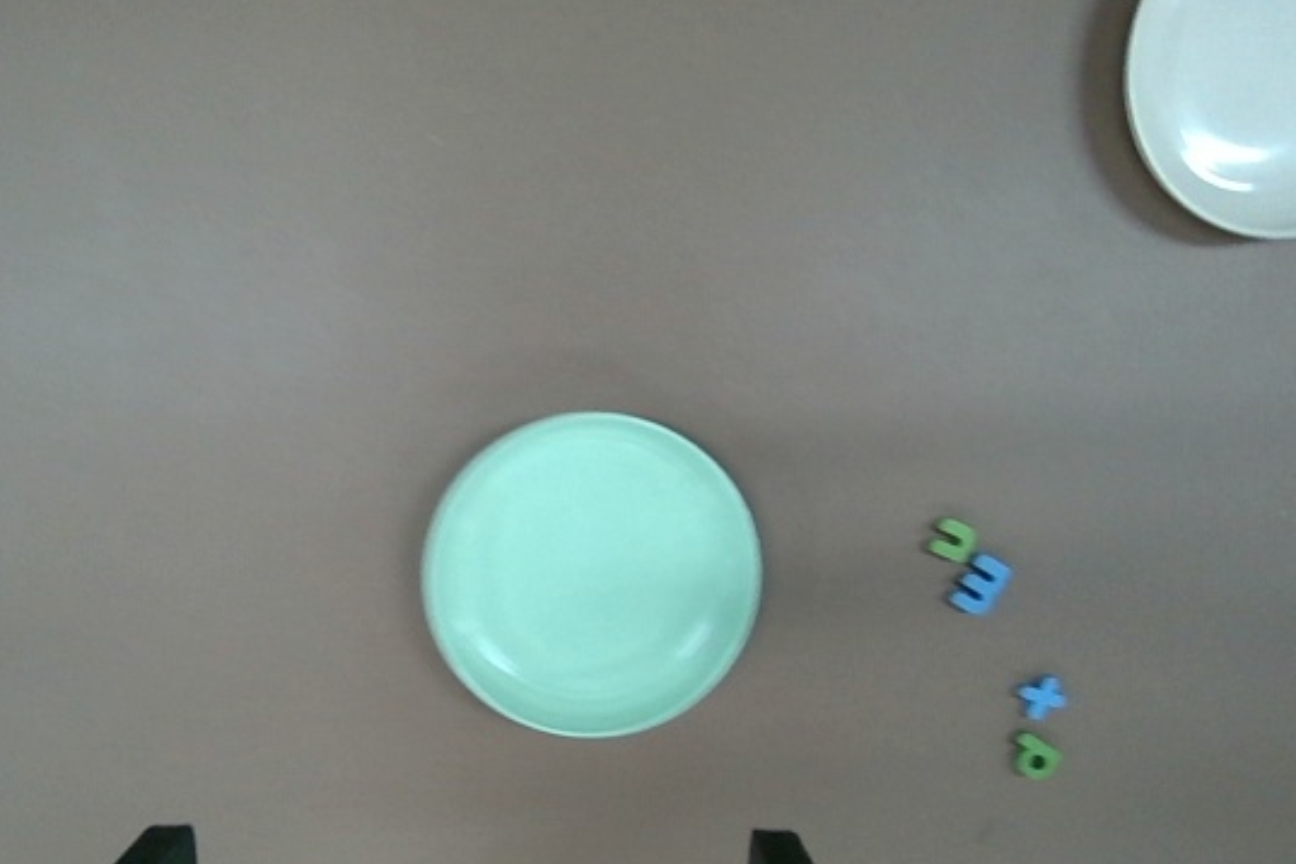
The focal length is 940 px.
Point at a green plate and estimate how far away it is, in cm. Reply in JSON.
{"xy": [590, 565], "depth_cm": 58.2}
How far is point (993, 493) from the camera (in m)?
0.588
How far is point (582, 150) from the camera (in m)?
0.543
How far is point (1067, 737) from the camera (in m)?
0.619
